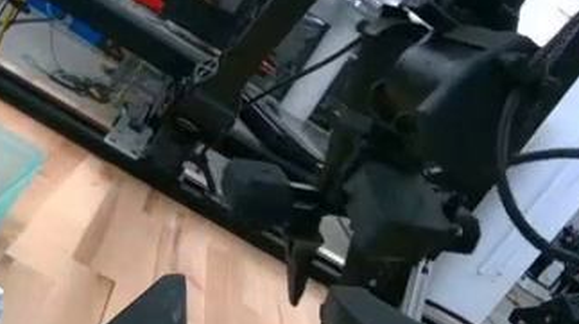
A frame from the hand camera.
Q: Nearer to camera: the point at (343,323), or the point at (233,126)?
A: The point at (343,323).
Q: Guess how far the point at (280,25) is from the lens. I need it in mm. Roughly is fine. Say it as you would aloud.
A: Six hundred seventy-one millimetres.
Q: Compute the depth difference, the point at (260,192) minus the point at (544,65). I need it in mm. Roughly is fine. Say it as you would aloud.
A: Eighty-six millimetres.
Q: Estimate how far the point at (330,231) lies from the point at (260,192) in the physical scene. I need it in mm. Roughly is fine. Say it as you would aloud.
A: Eighty-six millimetres.
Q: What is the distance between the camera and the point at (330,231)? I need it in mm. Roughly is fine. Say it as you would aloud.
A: Four hundred sixty-eight millimetres.
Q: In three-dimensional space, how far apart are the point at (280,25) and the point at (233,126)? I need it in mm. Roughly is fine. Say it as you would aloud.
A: One hundred twenty-nine millimetres.
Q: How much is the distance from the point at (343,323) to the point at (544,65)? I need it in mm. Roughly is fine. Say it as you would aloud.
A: Two hundred sixty-nine millimetres.
